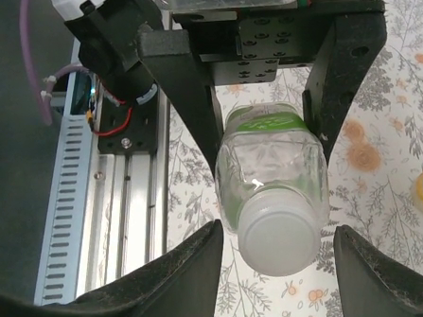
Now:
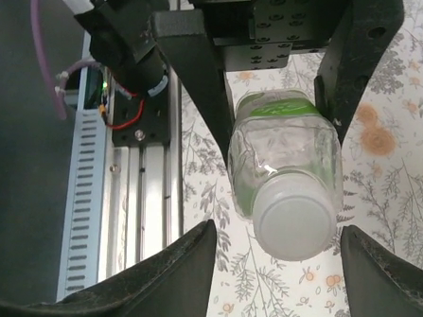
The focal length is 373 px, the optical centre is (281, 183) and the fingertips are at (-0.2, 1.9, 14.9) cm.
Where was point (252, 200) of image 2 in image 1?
[238, 213]
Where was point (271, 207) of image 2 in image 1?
[256, 222]
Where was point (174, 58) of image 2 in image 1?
[160, 76]
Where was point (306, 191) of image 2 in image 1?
[291, 207]
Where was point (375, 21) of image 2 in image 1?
[358, 40]
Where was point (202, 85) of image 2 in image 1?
[188, 102]
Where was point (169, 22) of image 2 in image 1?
[155, 42]
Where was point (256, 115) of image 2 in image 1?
[244, 130]
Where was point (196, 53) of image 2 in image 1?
[182, 71]
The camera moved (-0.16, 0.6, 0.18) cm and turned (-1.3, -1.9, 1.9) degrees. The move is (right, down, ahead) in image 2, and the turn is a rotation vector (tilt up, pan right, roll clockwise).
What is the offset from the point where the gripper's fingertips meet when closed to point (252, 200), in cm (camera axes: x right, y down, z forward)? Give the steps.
In image 1: (238, 213)
Lens distortion: small
Without the rotation = (238, 213) rotated by (1.3, 1.9, -1.9) degrees = (251, 206)
Shift in y = 206 − 200 = 6 px, too small to triangulate
Depth ≈ 16.6 cm
Right of the camera = (x − centre x) × depth / focal length = (252 − 281) × 16.6 / 373 = -1.3 cm
Down from the camera = (y − centre y) × depth / focal length = (200 − 183) × 16.6 / 373 = 0.8 cm
From the fingertips = (right, down, depth) − fingertips = (-1.3, 0.8, 16.6) − (-0.2, 1.9, 14.9) = (-1.1, -1.1, 1.7) cm
Between the fingers? no
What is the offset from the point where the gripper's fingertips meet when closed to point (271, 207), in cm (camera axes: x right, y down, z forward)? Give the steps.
In image 1: (256, 222)
Lens distortion: small
Without the rotation = (256, 222) rotated by (1.3, 1.9, -1.9) degrees = (270, 214)
Shift in y = 214 − 207 = 7 px, too small to triangulate
Depth ≈ 13.6 cm
Right of the camera = (x − centre x) × depth / focal length = (271 − 281) × 13.6 / 373 = -0.4 cm
Down from the camera = (y − centre y) × depth / focal length = (207 − 183) × 13.6 / 373 = 0.9 cm
From the fingertips = (right, down, depth) − fingertips = (-0.4, 0.9, 13.6) − (-0.2, 1.9, 14.9) = (-0.2, -1.0, -1.3) cm
Between the fingers? maybe
